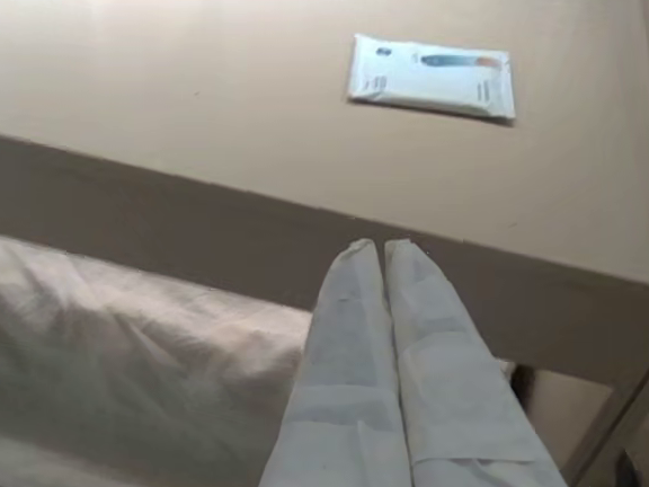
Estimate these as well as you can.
[request] ok so the point at (503, 3) and the point at (222, 69), which one is further away from the camera in this shot
[reply] point at (503, 3)
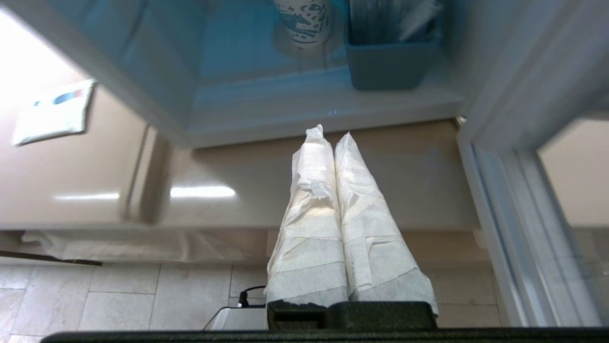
[request] ok so the point at (512, 139) and the point at (15, 277), which one is further away from the camera in this shot
[reply] point at (15, 277)
